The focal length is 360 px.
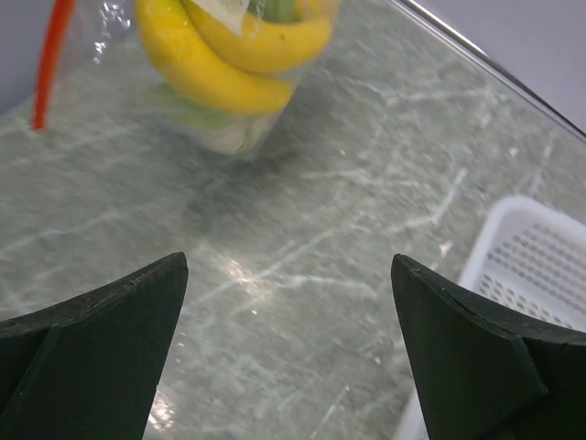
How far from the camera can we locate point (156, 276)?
0.12 metres

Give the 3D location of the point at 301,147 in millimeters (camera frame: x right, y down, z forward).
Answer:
(2, -92, 470)

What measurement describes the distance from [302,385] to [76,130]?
1.304ft

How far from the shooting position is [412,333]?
0.402ft

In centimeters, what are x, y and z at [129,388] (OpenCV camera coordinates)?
(-4.9, 4.9, 10.2)

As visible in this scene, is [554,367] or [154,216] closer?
[554,367]

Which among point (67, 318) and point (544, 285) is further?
point (544, 285)

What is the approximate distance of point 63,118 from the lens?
0.44 m

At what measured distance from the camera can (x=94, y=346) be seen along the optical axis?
0.09 meters

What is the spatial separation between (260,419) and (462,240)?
315 mm

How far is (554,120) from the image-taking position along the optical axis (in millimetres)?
547

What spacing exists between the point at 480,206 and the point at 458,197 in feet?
0.10

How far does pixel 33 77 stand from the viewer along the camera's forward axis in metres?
0.45

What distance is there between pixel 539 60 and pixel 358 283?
43.5 centimetres

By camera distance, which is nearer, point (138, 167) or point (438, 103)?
point (138, 167)

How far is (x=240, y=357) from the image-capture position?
0.37 metres

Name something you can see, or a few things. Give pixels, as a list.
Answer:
- strip (50, 64)

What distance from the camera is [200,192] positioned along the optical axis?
42.9cm
